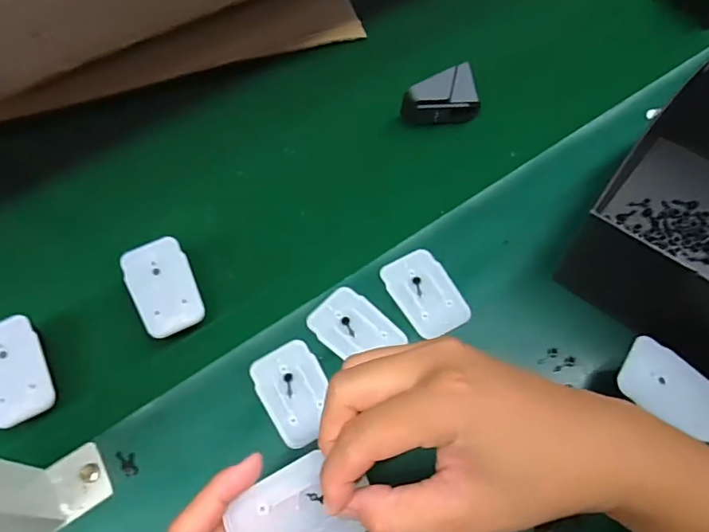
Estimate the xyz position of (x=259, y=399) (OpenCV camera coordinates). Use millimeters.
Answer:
(-65, 90, 347)

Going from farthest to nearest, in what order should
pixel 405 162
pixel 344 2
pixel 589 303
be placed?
pixel 344 2 → pixel 405 162 → pixel 589 303

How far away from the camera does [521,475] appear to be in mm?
208

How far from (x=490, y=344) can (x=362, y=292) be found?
0.099 metres

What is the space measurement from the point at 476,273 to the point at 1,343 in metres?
0.338

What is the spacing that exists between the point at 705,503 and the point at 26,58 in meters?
0.669

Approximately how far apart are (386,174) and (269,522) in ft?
1.003

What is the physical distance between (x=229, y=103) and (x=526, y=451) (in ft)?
1.384

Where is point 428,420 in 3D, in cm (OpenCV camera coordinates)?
(3.0, 6.2, 20.5)

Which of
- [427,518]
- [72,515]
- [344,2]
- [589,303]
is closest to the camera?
[427,518]

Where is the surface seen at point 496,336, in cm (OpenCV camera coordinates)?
(10.1, 5.0, 36.5)

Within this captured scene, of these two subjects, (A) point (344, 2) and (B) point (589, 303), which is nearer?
(B) point (589, 303)

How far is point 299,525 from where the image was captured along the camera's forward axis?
0.797 ft

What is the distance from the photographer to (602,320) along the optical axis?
14.13 inches

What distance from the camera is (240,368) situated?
1.180 ft

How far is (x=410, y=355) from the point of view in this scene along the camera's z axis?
23.0 centimetres

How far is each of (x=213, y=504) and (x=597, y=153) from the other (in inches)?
13.81

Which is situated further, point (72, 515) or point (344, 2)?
point (344, 2)

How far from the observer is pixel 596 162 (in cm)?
38.8

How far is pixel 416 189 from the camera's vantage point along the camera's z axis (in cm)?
45.2

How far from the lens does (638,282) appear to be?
35.1cm

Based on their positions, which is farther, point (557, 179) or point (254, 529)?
point (557, 179)

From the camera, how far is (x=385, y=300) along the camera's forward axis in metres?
0.379
